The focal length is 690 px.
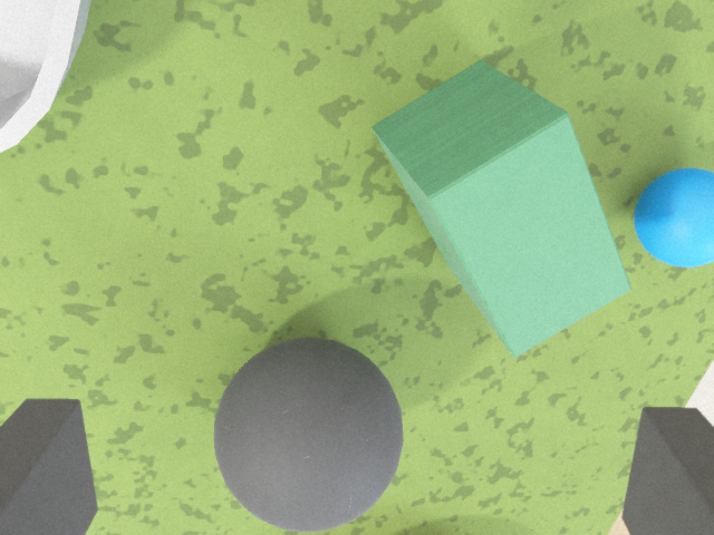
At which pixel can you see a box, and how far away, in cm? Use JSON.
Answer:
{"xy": [507, 203], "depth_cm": 20.0}

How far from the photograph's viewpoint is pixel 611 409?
1.162ft

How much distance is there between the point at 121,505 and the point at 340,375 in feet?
0.454

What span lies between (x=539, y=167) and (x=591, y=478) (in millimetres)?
245

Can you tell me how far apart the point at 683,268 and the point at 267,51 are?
0.214 m

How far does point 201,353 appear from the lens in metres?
0.278

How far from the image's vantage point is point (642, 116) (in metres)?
0.272

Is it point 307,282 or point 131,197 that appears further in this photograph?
point 307,282

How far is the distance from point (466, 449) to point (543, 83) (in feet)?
0.601

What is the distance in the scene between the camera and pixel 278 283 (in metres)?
0.271

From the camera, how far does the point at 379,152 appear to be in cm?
25.3

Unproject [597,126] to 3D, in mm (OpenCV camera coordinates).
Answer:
(95, -55, 270)

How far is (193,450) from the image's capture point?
0.991ft

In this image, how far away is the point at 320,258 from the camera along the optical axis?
0.269 metres

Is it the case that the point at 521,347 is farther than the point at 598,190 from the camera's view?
No

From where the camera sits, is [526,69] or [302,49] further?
[526,69]

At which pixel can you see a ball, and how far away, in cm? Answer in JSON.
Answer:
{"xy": [308, 435], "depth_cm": 22.8}

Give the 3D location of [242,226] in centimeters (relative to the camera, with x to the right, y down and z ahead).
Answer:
(-4.3, -1.5, 25.5)

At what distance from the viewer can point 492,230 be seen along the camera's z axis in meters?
0.203
